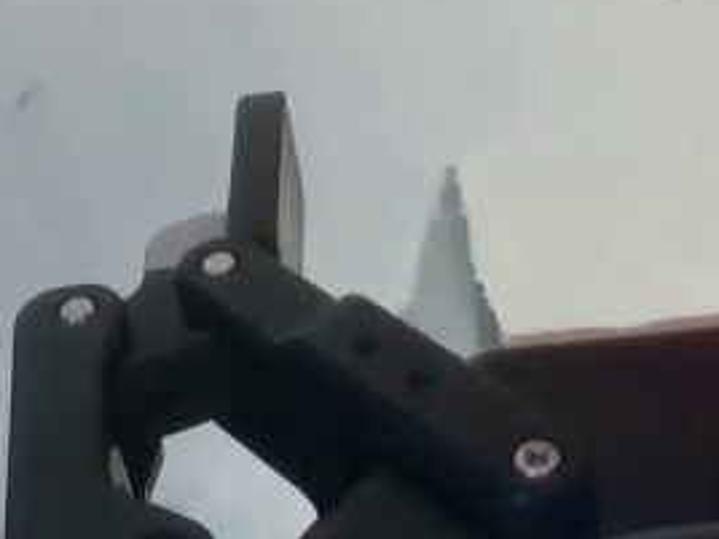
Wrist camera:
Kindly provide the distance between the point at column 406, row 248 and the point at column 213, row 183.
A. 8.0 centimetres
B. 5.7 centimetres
A

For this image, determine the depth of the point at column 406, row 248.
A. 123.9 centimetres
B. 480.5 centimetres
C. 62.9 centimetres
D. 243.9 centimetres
C

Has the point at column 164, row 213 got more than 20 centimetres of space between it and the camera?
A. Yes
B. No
A

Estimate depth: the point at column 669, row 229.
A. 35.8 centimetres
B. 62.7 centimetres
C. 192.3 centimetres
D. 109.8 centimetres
B

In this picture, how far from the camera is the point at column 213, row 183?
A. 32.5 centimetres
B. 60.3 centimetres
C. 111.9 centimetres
B

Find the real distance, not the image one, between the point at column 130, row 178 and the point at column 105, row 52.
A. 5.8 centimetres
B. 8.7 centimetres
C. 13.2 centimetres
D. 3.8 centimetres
A

